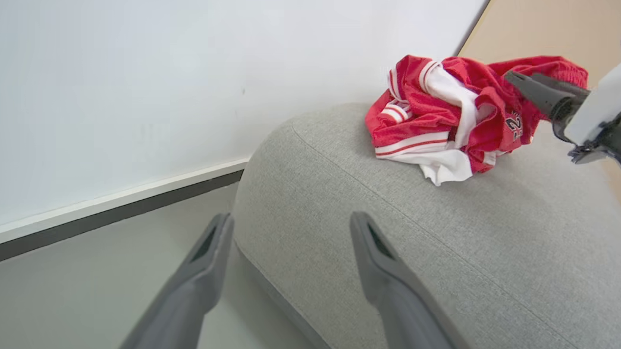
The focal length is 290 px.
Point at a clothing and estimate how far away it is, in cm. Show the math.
Position in the image: (451, 113)
Opposite edges: (475, 172), (476, 60)
Size in pixels = √((476 − 475)² + (172 − 60)²) = 112 px
Real size ≈ 14.5 cm
Depth = focal length × real size ÷ size in pixels = 290 × 14.5 ÷ 112 = 37.5 cm
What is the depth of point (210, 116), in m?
0.597
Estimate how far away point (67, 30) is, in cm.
34.5
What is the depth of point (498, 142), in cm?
33.9
